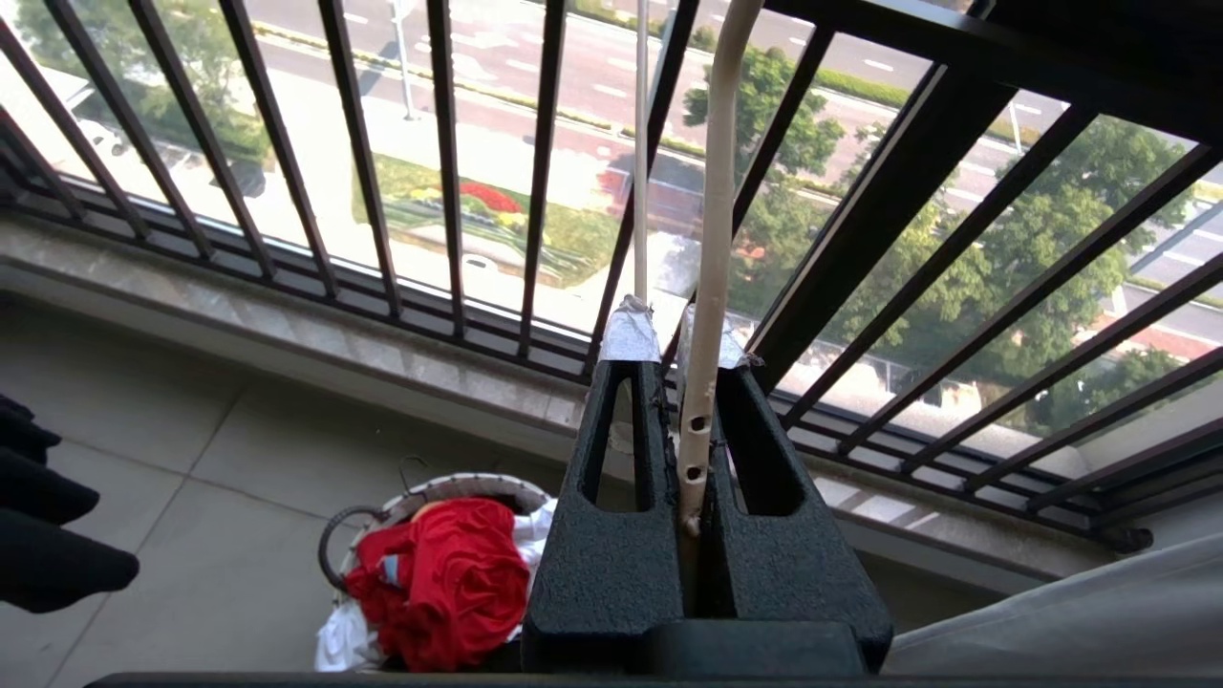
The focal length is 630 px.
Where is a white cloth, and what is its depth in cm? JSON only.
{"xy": [346, 653], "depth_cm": 86.3}
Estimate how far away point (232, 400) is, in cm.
134.1
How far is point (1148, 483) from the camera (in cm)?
103.6
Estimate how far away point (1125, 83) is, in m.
0.493
